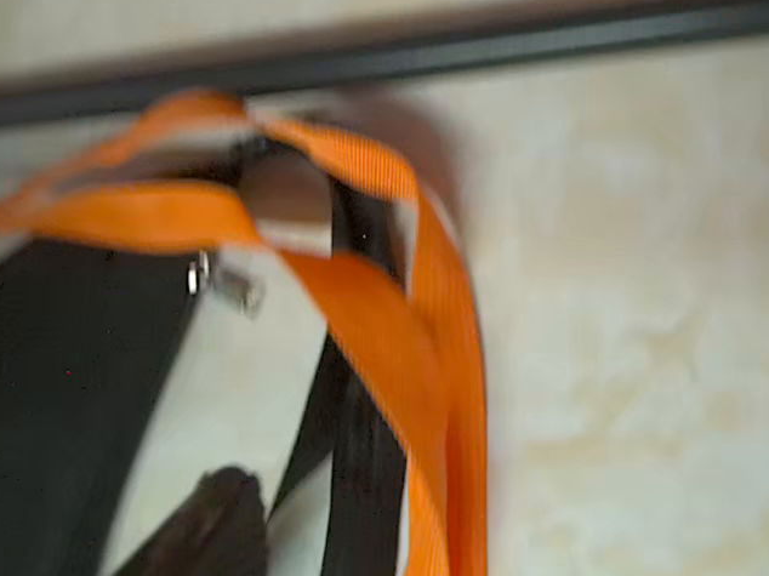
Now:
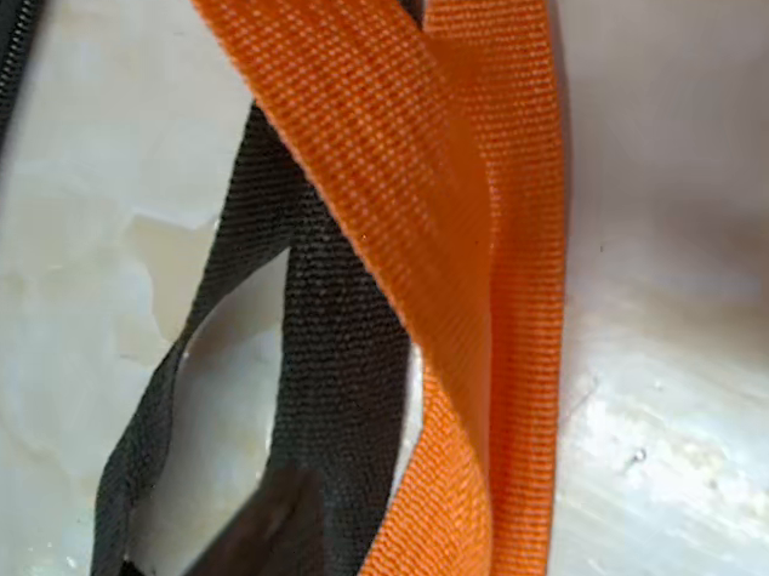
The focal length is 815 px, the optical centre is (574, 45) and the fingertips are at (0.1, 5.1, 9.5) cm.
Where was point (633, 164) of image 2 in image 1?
[517, 369]
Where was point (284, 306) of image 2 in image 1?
[329, 491]
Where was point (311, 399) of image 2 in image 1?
[344, 547]
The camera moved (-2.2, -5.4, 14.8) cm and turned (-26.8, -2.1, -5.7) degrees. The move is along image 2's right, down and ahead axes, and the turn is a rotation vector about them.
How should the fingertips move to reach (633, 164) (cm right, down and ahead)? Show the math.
In image 1: (517, 369)
Lens distortion: small, but non-square pixels can throw off triangulation
Depth ≈ 14.2 cm
Right of the camera ≈ 1.0 cm
Down from the camera ≈ 1.9 cm
From the fingertips = (right, down, depth) - fingertips = (1.0, 1.9, 14.2) - (0.1, 5.1, 9.5) = (0.9, -3.2, 4.7) cm
If I closed now, would that point be between the fingertips? no
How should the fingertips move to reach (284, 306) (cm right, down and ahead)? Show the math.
In image 1: (329, 491)
Lens distortion: small, but non-square pixels can throw off triangulation
Depth ≈ 15.5 cm
Right of the camera ≈ -5.5 cm
Down from the camera ≈ 4.6 cm
From the fingertips = (right, down, depth) - fingertips = (-5.5, 4.6, 15.5) - (0.1, 5.1, 9.5) = (-5.6, -0.5, 6.0) cm
If I closed now, would that point be between the fingertips? no
